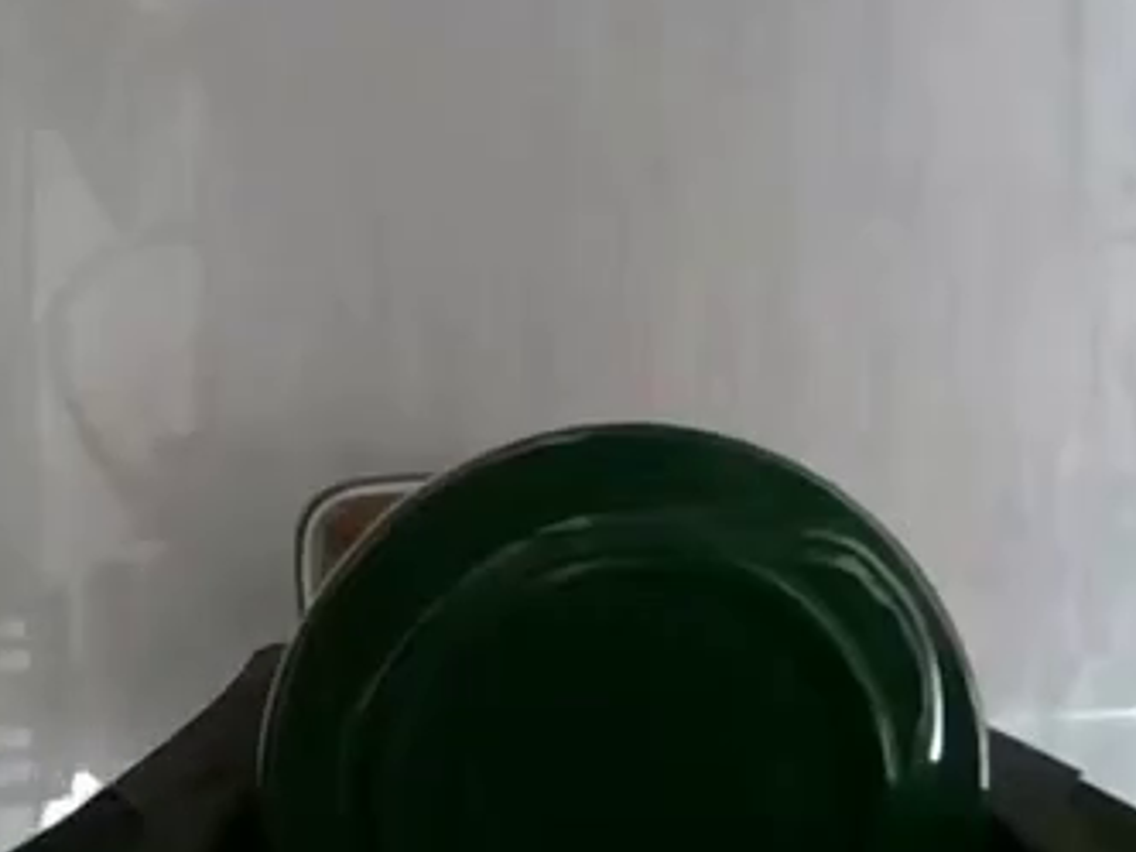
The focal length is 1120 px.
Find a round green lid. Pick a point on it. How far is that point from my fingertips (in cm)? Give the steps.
Where the fingertips would meet: pixel (564, 695), depth ≈ 10.9 cm
Round green lid: pixel (624, 740), depth ≈ 7.1 cm
Forward = object depth - fingertip depth = 7.1 - 10.9 = -3.8 cm
Right of the fingertips ≈ 0.0 cm
Down from the fingertips ≈ -0.3 cm
Straight-line distance = √(forward² + right² + down²) = √((-3.8)² + 0.0² + (-0.3)²) = 3.8 cm
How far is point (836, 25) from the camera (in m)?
0.192
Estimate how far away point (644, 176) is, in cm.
18.4
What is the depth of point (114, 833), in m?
0.068
